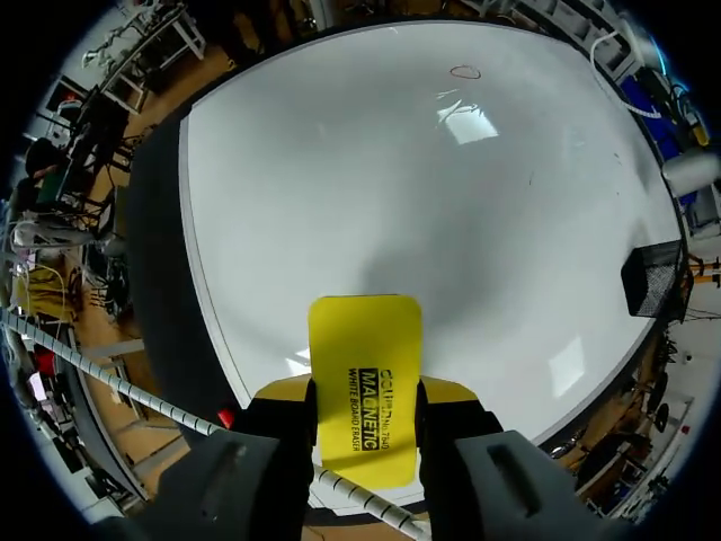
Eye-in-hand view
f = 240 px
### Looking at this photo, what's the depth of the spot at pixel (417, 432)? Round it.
~8 cm.

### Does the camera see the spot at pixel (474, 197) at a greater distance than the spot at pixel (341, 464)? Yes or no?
Yes.

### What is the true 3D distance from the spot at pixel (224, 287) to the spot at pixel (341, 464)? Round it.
~18 cm.

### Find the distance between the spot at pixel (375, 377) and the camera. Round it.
~9 cm.

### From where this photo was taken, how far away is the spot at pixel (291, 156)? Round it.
~19 cm.

